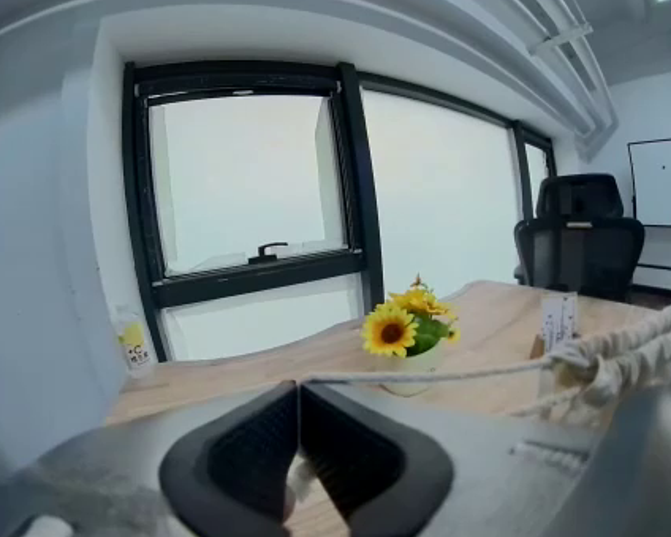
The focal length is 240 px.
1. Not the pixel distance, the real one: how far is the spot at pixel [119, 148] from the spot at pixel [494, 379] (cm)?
120.0 cm.
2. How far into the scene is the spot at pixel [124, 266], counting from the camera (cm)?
54.6 cm.
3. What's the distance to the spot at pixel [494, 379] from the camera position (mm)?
424 mm.
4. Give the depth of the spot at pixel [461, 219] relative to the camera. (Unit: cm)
141.0 cm.
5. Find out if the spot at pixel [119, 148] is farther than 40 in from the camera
No.
